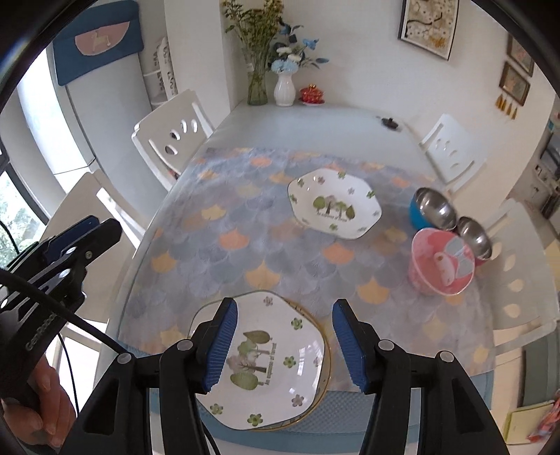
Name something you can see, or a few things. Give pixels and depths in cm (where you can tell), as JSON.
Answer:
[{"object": "blue steel-lined bowl", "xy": [432, 208], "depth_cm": 39.9}, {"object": "white hexagonal flower-print plate", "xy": [273, 361], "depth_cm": 26.6}, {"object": "pink plastic bowl", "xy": [441, 266], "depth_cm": 35.4}, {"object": "smaller steel bowl", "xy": [474, 242]}, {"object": "gold-rimmed plate", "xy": [324, 382], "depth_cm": 23.4}]

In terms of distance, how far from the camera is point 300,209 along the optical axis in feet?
1.402

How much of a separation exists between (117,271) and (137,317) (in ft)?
0.634

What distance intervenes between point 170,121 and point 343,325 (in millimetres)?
737

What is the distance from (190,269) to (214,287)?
0.195 ft

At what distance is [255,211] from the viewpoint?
1.432 feet

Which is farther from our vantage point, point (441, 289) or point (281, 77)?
point (281, 77)

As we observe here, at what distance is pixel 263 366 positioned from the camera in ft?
0.855

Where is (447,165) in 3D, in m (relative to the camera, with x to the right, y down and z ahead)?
(0.634, -0.321, 0.600)

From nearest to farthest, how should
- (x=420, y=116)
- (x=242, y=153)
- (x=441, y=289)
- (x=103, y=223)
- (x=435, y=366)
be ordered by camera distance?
(x=435, y=366) → (x=103, y=223) → (x=441, y=289) → (x=242, y=153) → (x=420, y=116)

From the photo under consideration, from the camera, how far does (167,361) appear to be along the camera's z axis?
6.5cm

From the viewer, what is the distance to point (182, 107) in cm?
57.7

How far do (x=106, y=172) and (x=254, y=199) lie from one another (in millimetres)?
852

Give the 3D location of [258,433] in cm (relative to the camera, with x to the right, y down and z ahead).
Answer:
(-3.3, 26.0, 22.0)

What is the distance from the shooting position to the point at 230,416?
0.663ft

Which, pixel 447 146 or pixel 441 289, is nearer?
pixel 441 289

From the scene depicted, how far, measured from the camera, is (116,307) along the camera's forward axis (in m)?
0.321

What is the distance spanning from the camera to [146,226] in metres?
0.497
